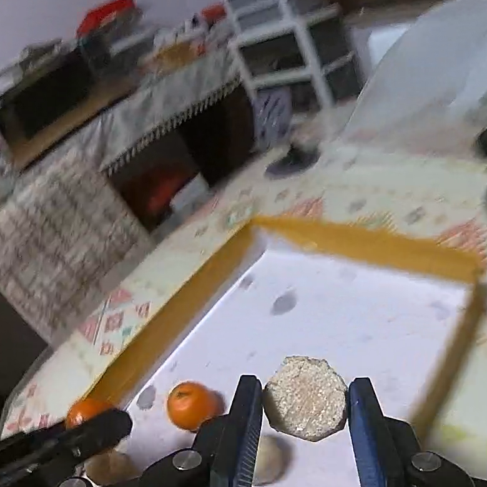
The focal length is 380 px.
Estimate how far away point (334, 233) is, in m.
0.326
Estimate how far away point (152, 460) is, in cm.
25.5
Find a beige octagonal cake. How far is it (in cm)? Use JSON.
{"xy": [305, 407], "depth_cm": 11.3}
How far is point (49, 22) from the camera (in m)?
1.155
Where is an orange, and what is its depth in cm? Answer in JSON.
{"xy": [193, 405], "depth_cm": 25.1}
